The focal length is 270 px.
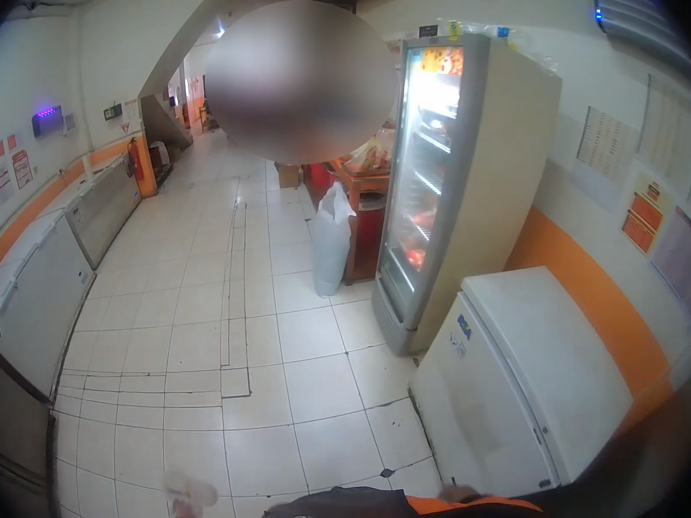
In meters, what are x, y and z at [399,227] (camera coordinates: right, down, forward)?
(0.310, -0.178, 1.495)

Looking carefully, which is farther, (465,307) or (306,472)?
(306,472)

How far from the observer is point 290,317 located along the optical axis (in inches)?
69.15

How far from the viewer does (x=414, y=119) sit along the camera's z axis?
109.8 cm

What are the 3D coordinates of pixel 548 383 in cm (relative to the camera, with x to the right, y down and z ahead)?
(57.3, 34.6, 51.9)

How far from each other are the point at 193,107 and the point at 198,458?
902.8 cm

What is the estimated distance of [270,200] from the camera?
113.98 inches

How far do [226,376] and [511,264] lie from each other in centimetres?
167.1

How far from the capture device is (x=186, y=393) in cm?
119.2

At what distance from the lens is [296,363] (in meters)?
1.483

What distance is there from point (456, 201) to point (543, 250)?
54.9 cm

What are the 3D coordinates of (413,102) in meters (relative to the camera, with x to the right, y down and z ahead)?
(0.324, -0.725, 1.055)

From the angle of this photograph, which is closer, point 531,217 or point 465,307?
point 465,307

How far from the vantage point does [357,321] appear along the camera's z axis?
1.768 metres

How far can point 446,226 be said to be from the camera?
97.1cm

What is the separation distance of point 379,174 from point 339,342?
1.073 meters

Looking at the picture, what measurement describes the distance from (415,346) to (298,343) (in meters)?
0.718

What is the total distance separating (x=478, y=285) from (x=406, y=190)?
71.3 centimetres

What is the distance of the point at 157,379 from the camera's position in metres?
1.197

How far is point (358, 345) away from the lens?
160.3cm
